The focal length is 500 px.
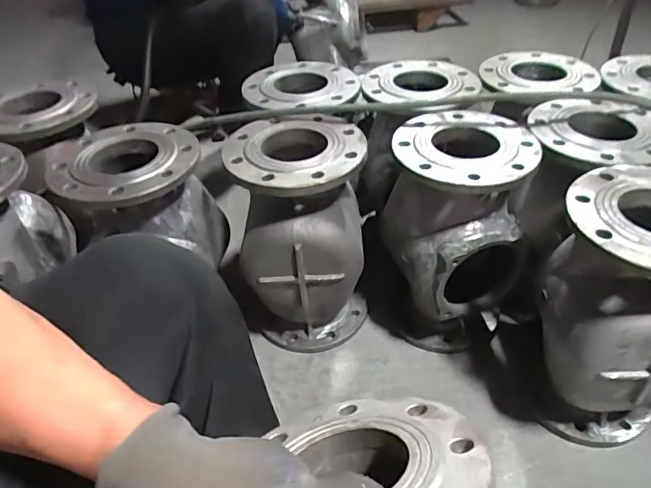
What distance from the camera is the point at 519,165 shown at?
0.680m

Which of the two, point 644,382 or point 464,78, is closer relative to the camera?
point 644,382

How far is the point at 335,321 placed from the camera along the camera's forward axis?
0.945m

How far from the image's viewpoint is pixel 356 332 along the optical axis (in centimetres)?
92.7

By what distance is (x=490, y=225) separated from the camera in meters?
0.757

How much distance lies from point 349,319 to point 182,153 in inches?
16.82

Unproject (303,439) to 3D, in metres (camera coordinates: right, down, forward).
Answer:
(-0.019, 0.170, 0.433)

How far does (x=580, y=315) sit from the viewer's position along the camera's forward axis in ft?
2.090

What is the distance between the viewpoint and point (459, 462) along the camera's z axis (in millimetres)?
350

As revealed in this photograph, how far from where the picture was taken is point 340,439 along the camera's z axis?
1.394 ft

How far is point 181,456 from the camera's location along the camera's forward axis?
1.022 ft

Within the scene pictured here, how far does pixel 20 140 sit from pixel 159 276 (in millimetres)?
620

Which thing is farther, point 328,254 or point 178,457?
point 328,254

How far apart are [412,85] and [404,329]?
0.454 meters

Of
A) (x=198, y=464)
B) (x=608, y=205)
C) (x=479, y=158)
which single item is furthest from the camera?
(x=479, y=158)

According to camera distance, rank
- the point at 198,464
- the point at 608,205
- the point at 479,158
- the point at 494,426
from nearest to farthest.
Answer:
the point at 198,464 < the point at 608,205 < the point at 479,158 < the point at 494,426

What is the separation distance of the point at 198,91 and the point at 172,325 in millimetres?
1225

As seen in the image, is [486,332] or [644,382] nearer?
[644,382]

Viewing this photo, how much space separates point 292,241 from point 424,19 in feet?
5.856

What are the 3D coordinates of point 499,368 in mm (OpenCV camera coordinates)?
(318, 227, 893)

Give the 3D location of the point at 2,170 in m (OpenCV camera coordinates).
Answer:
(-0.478, -0.109, 0.765)

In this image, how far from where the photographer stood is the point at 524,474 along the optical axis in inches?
28.33

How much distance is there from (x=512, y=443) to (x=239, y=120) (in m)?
0.673
